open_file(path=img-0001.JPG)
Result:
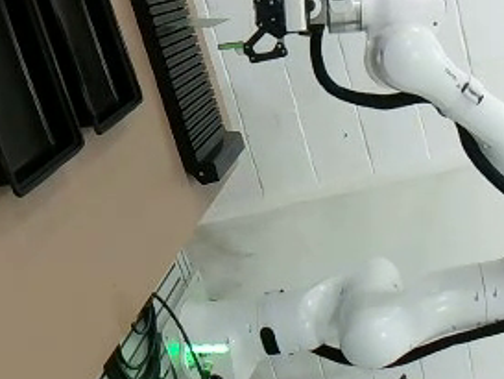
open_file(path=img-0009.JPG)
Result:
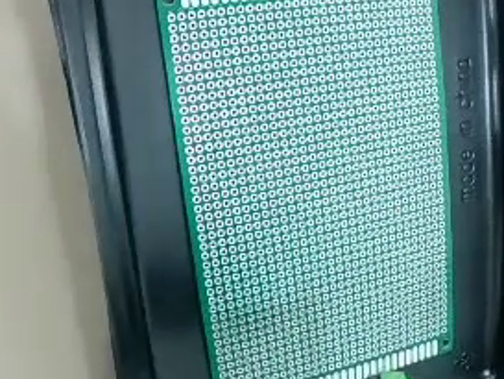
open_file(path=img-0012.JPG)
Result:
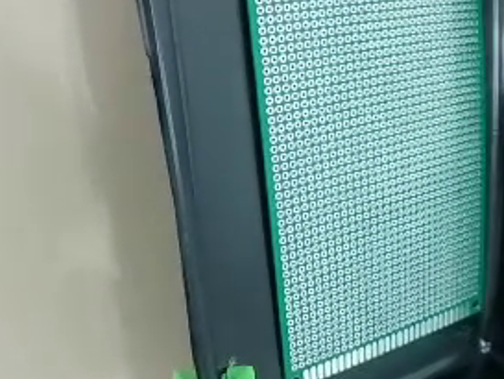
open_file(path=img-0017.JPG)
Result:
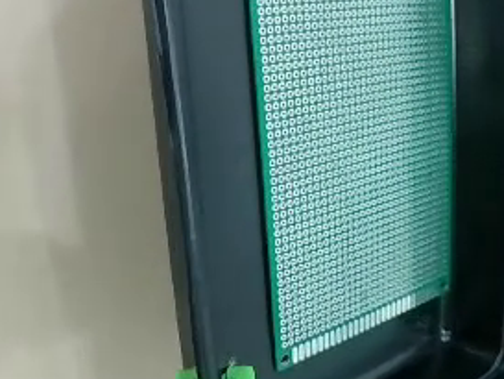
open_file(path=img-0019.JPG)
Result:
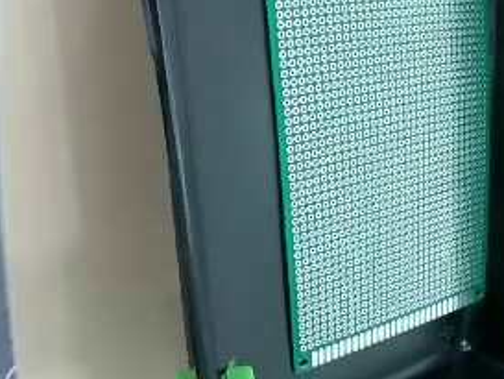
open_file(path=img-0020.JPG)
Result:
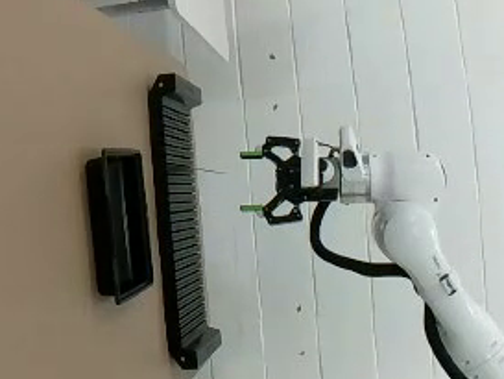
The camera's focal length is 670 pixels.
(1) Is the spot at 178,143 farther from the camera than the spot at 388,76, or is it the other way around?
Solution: I think the spot at 388,76.
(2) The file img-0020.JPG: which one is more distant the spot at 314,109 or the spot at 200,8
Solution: The spot at 314,109 is further away.
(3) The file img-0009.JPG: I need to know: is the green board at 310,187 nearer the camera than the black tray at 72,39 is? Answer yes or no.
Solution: no
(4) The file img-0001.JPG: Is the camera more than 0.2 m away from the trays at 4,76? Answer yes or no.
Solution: yes
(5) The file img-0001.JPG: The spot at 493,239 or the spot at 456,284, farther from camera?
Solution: The spot at 493,239 is farther.
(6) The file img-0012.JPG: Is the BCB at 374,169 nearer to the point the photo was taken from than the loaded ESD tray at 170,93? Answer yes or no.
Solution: no
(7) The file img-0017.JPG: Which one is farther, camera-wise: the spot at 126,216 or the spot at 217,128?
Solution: The spot at 126,216, by depth.
